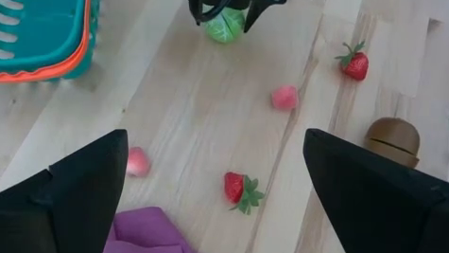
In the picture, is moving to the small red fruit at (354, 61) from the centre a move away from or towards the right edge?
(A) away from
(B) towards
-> B
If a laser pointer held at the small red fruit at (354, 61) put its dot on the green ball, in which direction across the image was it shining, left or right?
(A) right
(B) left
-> B
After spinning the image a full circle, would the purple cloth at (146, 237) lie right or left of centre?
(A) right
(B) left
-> B
